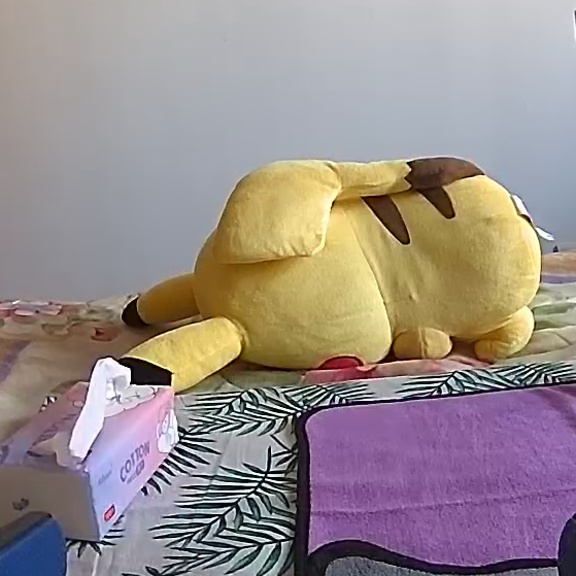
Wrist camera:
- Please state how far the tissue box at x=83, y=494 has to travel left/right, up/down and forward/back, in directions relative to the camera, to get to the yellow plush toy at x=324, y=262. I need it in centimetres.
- right: 15.4 centimeters, then up: 17.7 centimeters, then forward: 32.0 centimeters
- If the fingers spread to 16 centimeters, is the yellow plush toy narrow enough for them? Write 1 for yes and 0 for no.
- 0
